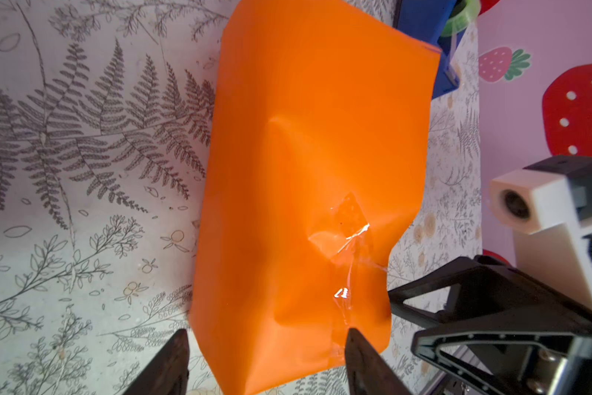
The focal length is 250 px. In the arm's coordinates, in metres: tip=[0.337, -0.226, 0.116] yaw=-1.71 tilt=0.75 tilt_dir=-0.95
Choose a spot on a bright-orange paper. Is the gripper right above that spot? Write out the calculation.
Bright-orange paper: at (314, 187)
Where the gripper would land: (183, 277)
Gap right in the image ≈ 0.042 m
Gap up in the image ≈ 0.057 m
Image right, in the arm's axes = (cos(yaw), sin(yaw)) = (cos(-1.71), sin(-1.71)) = (-0.139, -0.990)
Image up, in the arm's axes = (-sin(yaw), cos(yaw)) = (0.990, -0.139)
Move = gap right × image right + gap up × image up = 0.042 × (-0.139, -0.990) + 0.057 × (0.990, -0.139) = (0.051, -0.050) m
Target = tip + move = (0.337, -0.226) + (0.051, -0.050) = (0.388, -0.276) m
Distance to move = √(0.051² + (-0.050)²) = 0.071 m
Lined up (within 0.02 m)? 0.071 ≥ 0.02, so no
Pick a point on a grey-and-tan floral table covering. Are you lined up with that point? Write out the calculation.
Grey-and-tan floral table covering: at (70, 57)
Where the gripper would land: (183, 277)
Gap right in the image ≈ -0.067 m
Gap up in the image ≈ 0.130 m
Image right, in the arm's axes = (cos(yaw), sin(yaw)) = (cos(-1.71), sin(-1.71)) = (-0.139, -0.990)
Image up, in the arm's axes = (-sin(yaw), cos(yaw)) = (0.990, -0.139)
Move = gap right × image right + gap up × image up = -0.067 × (-0.139, -0.990) + 0.130 × (0.990, -0.139) = (0.138, 0.048) m
Target = tip + move = (0.337, -0.226) + (0.138, 0.048) = (0.475, -0.178) m
Distance to move = √(0.138² + 0.048²) = 0.146 m
Lined up (within 0.02 m)? 0.146 ≥ 0.02, so no
